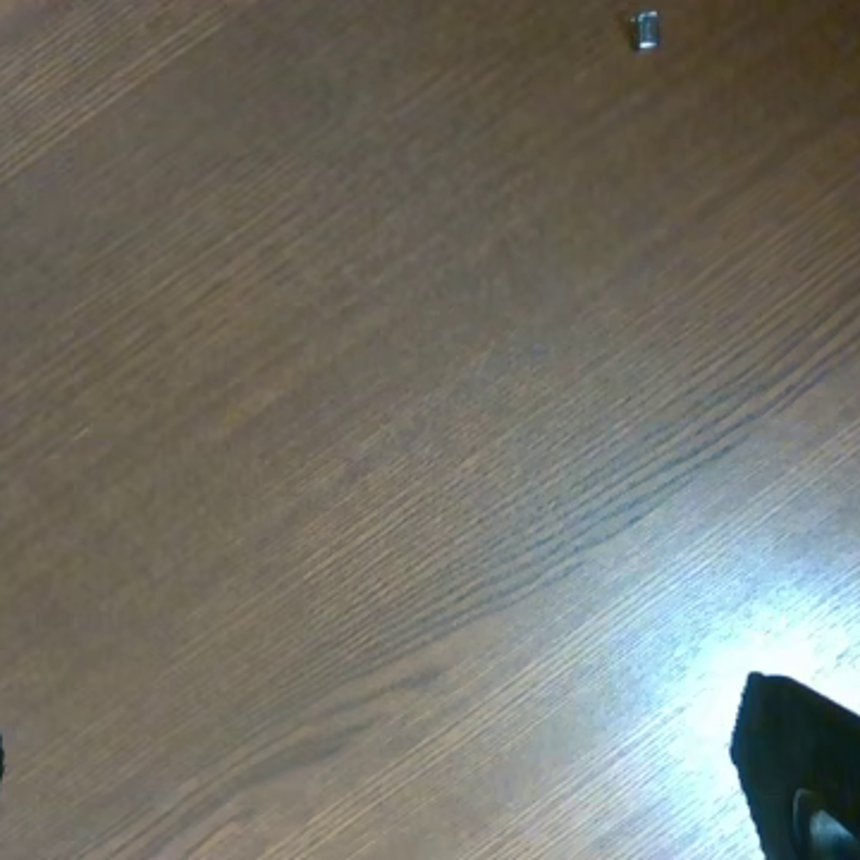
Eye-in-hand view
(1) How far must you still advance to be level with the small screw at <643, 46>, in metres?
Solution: 0.297 metres
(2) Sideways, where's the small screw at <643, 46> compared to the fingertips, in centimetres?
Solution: Right 11.4 centimetres
